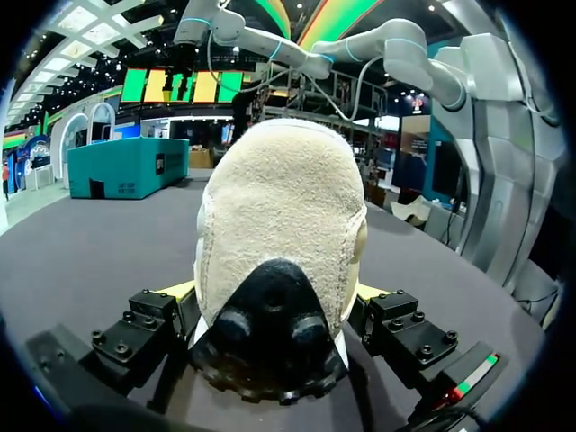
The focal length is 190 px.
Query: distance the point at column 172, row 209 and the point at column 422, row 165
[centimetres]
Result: 388.8
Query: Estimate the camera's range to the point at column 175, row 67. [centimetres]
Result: 34.2
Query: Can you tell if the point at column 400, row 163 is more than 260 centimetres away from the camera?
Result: Yes.
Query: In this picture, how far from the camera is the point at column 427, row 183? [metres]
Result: 1.794
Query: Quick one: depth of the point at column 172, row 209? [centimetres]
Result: 31.0
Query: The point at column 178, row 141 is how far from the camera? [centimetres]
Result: 52.1
